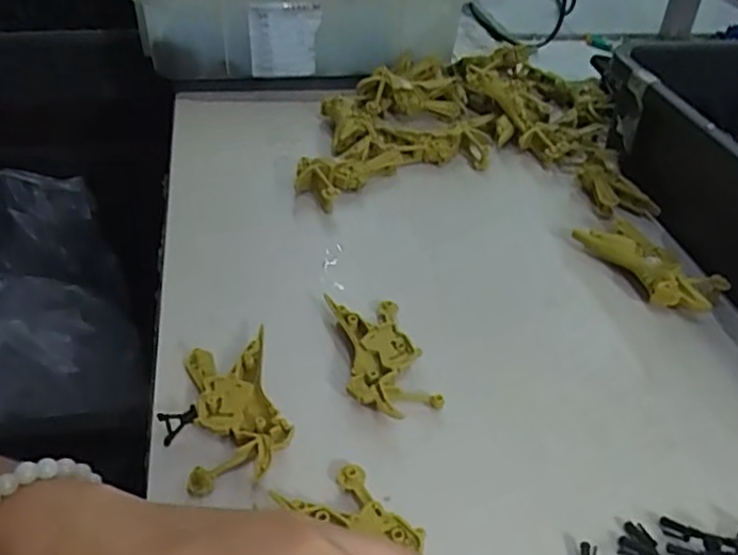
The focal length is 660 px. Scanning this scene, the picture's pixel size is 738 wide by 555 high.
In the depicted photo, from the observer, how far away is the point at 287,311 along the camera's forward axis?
644mm

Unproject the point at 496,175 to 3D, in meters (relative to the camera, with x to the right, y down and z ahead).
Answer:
(0.116, -0.093, 0.596)

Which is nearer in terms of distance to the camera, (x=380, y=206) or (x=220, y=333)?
(x=380, y=206)

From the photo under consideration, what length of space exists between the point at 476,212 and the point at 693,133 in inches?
6.83

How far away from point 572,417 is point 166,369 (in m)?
0.24

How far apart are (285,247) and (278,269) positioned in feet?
0.11

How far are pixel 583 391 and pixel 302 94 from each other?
0.48 m

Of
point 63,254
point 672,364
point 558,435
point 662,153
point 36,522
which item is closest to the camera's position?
point 36,522

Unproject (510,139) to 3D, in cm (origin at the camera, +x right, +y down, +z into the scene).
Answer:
(13.5, -13.2, 62.7)

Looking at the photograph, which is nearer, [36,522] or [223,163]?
[36,522]

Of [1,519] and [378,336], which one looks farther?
[378,336]

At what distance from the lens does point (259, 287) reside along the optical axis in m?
0.63

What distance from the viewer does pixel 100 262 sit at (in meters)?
0.86

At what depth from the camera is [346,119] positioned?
614 mm

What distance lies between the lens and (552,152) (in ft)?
1.95

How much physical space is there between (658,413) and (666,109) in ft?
0.84

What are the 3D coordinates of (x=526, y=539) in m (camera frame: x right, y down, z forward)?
(0.078, 0.129, 0.324)

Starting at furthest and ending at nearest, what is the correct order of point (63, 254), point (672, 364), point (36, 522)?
point (63, 254) → point (672, 364) → point (36, 522)

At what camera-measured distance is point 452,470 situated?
350mm

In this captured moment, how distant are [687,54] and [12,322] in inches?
27.89

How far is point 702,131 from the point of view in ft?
1.57

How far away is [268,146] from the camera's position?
0.61 m

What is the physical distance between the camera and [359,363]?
1.280 ft
